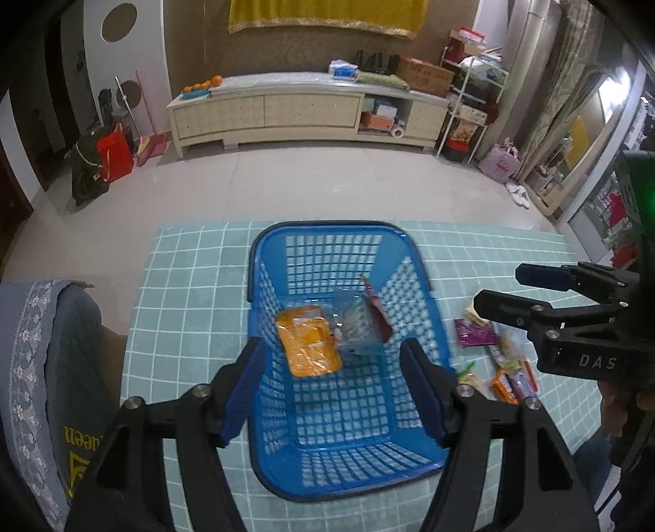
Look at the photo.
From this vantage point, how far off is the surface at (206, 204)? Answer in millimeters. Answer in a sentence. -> As far as I can tell, the surface at (206, 204) is 1045 millimetres from the camera.
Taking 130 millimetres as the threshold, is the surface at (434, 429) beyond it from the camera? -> Nope.
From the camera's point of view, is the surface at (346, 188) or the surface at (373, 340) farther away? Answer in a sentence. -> Checking the surface at (373, 340) against the surface at (346, 188), the farther from the camera turns out to be the surface at (346, 188).
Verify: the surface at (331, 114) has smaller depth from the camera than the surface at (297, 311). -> Nope.
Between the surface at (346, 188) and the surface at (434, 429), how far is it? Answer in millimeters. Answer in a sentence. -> Going straight from the surface at (434, 429) to the surface at (346, 188) covers 1222 millimetres.
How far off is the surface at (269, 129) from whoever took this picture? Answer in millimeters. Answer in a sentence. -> From the viewpoint of this photo, the surface at (269, 129) is 1252 millimetres away.
